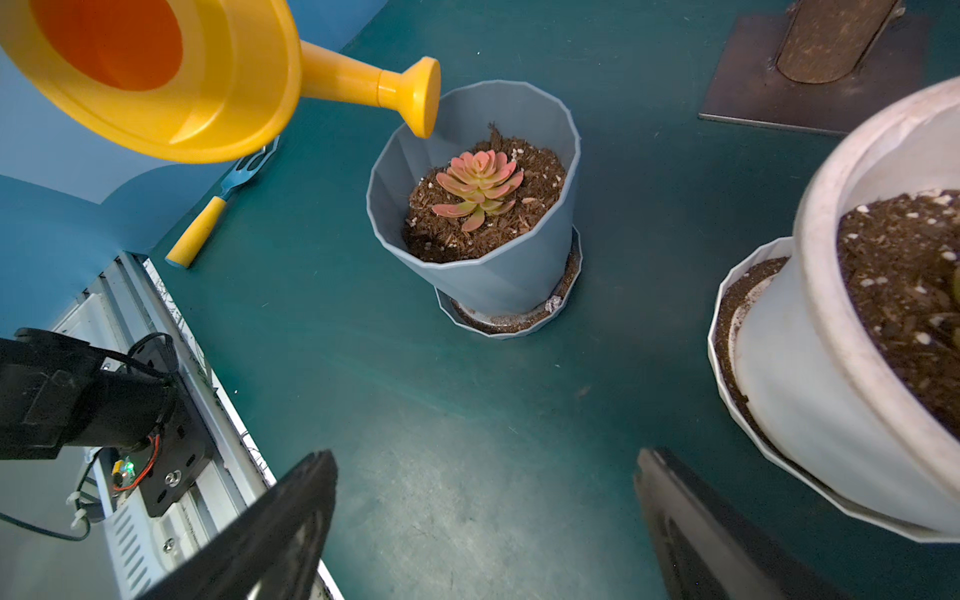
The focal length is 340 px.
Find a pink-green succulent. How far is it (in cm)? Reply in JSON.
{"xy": [478, 180], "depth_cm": 23.7}
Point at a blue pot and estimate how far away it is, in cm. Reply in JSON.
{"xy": [504, 282], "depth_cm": 21.1}
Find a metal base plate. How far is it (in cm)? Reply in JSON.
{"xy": [751, 96], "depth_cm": 32.1}
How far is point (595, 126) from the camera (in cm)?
36.4
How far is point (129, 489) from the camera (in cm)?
32.8
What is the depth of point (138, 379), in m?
0.340
